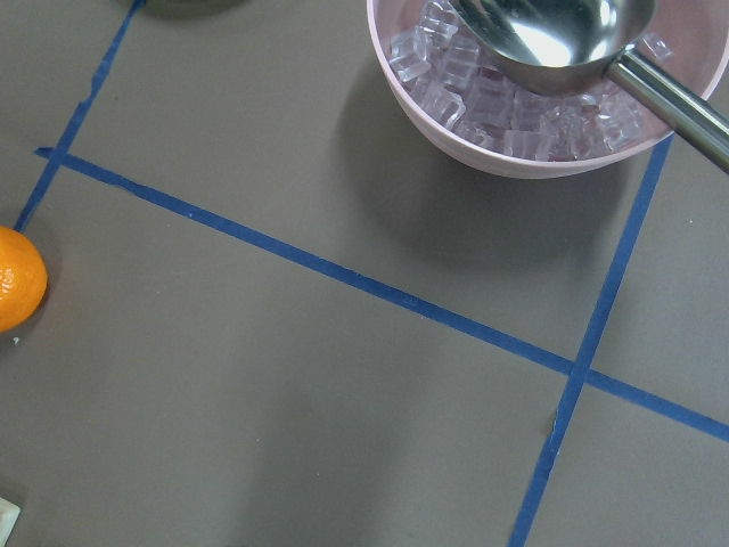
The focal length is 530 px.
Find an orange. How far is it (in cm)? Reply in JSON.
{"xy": [24, 278], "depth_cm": 34.3}
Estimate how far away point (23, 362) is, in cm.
36.6
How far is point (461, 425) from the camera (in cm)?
34.4
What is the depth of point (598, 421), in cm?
33.9
